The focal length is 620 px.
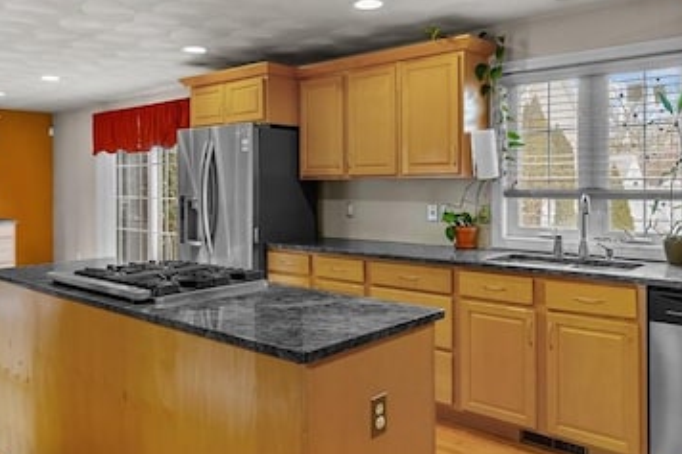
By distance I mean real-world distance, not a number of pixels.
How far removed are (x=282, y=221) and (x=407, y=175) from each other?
106 cm

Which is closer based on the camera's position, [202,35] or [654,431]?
[654,431]

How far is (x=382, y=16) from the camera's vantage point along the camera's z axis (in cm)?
371

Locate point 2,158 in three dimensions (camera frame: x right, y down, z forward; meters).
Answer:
(-4.20, -0.86, 7.53)

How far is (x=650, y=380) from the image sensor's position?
291 centimetres

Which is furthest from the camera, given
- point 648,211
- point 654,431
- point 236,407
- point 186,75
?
point 186,75

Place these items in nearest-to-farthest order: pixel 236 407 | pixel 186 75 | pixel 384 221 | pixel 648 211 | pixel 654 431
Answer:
pixel 236 407 < pixel 654 431 < pixel 648 211 < pixel 384 221 < pixel 186 75

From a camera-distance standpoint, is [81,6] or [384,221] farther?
[384,221]

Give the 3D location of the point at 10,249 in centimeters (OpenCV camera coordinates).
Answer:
(-389, 26, 723)

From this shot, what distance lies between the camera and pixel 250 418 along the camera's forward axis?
1.80m

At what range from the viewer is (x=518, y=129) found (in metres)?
3.93

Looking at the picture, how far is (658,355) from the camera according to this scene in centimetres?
287

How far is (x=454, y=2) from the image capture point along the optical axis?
3.44 m

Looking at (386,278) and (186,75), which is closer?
(386,278)

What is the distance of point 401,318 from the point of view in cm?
202

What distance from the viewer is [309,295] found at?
2.42m

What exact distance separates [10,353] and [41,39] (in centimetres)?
224

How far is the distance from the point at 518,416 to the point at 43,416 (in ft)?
7.54

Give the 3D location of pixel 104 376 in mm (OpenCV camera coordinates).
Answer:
(-899, 561, 2380)

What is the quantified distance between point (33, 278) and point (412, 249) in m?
2.21

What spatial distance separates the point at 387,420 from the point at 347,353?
11.9 inches

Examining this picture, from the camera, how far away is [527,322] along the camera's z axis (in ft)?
10.7

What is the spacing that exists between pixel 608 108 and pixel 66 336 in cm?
308
